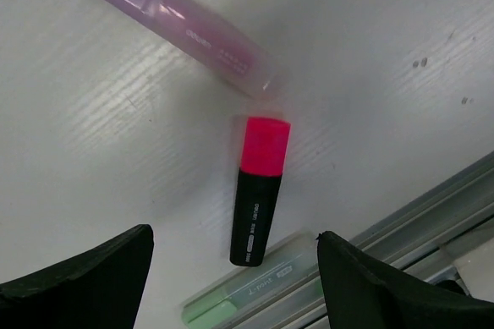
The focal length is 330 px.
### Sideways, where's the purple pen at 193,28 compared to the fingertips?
2.2 cm to the left or so.

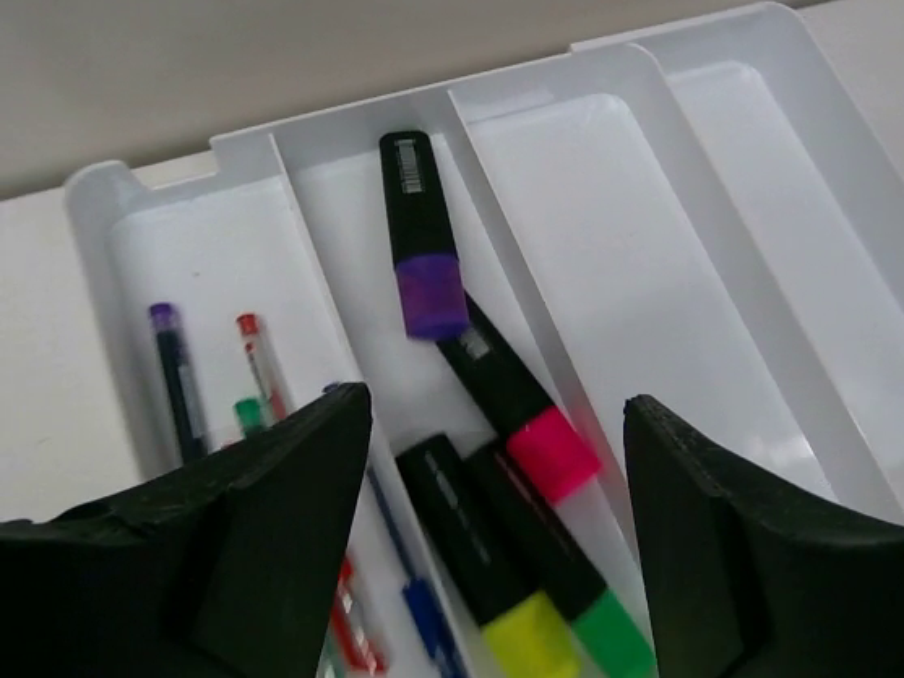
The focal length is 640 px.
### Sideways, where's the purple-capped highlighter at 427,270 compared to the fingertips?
3.2 cm to the left or so.

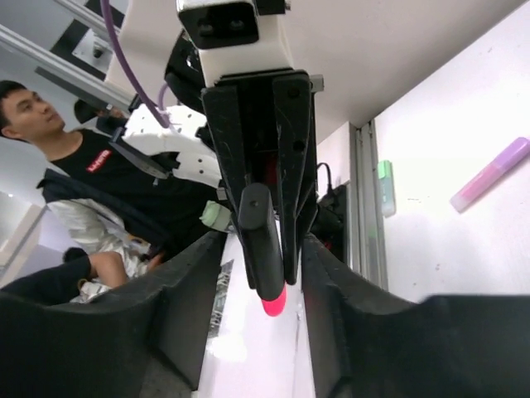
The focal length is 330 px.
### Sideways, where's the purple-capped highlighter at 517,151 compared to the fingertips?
31.0 cm to the right or so.

